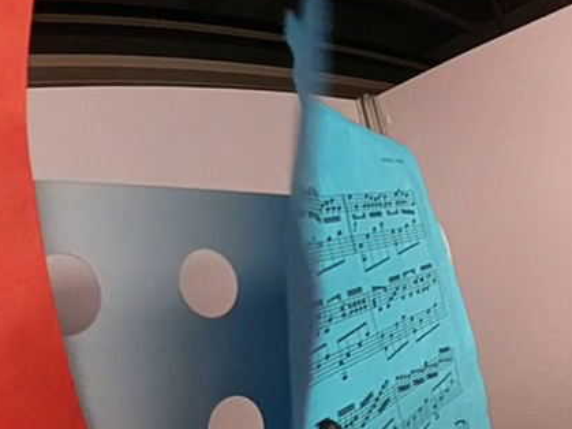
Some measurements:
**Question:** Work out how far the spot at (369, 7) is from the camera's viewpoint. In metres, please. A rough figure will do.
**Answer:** 3.1 meters.

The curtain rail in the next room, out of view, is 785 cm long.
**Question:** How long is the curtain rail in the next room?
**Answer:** 785 cm

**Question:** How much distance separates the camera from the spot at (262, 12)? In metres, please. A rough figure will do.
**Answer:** 2.7 meters.

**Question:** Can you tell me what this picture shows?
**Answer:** A blue page of sheet music stands upright in front of pale pinkish walls, with a blue panel with round holes behind it, a red strip along the left edge and a dark ceiling above.

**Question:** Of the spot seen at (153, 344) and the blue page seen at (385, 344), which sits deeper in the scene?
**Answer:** The blue page.

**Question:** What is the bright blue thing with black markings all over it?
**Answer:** A sheet of printed music

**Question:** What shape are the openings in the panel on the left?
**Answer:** They are round, looking slightly oval from this angle.

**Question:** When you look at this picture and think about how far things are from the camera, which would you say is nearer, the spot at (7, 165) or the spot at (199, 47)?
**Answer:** The spot at (7, 165).

